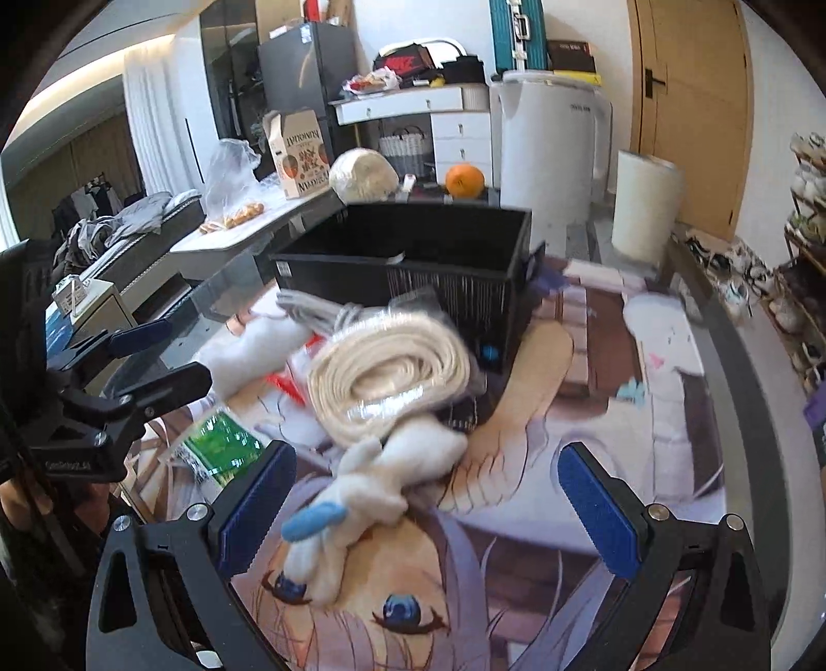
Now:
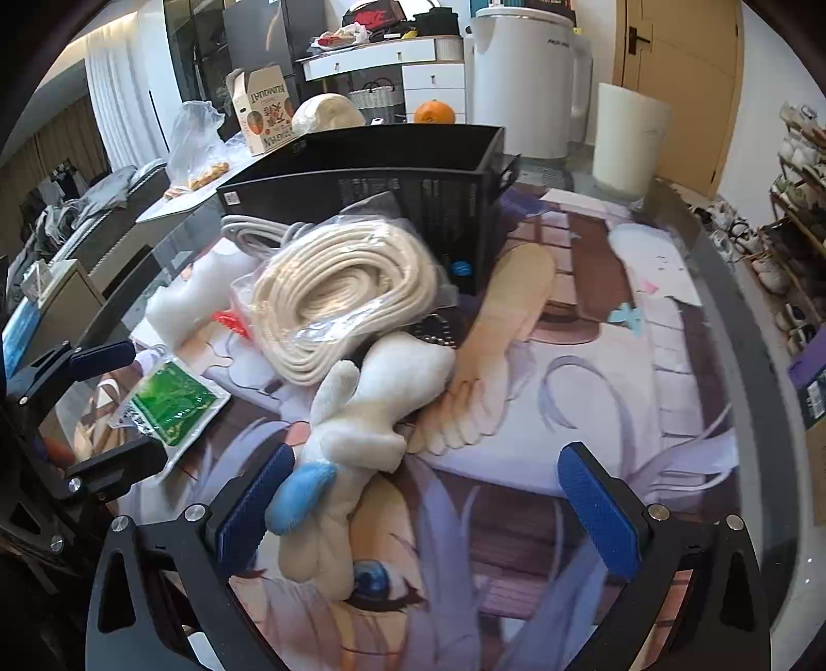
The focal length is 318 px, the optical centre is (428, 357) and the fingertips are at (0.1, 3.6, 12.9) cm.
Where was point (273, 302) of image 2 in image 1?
[330, 379]
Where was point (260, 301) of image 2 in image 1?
[317, 376]
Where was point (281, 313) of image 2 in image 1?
[337, 389]
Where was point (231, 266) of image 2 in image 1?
[283, 333]
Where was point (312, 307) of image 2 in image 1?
[365, 386]
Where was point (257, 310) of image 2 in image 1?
[315, 384]
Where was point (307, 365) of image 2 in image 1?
[358, 434]
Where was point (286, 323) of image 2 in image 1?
[341, 397]
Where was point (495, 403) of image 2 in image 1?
[513, 471]
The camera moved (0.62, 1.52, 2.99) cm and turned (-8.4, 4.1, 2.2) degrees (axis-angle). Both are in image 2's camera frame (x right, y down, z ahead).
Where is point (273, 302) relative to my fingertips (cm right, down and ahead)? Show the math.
Match in image 1: (330, 379)
Lens distortion: too large to triangulate
Depth by eye: about 13.2 cm
Right of the camera: about -7.1 cm
Down from the camera: about -2.5 cm
From the fingertips = (right, down, depth) - fingertips = (-7.1, -2.5, 13.2) - (0.1, 3.6, 12.9) = (-7.2, -6.1, 0.3) cm
Between the fingers? no
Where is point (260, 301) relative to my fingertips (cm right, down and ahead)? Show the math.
Match in image 1: (317, 376)
Lens distortion: too large to triangulate
Depth by eye: about 13.3 cm
Right of the camera: about -7.9 cm
Down from the camera: about -2.6 cm
From the fingertips = (right, down, depth) - fingertips = (-7.9, -2.6, 13.3) - (0.1, 3.6, 12.9) = (-8.0, -6.2, 0.4) cm
Between the fingers? no
